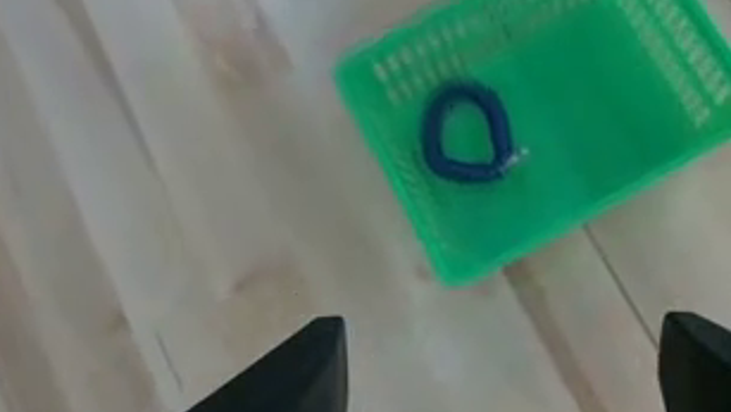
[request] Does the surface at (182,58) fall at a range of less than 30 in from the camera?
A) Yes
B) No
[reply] A)
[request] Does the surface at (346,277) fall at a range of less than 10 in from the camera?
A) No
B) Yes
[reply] A)
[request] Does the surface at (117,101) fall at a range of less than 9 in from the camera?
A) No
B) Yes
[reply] A)
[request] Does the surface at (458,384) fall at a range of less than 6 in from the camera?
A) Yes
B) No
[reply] B)
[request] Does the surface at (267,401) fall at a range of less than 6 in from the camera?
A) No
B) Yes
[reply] B)
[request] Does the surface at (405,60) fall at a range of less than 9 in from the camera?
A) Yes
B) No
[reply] B)
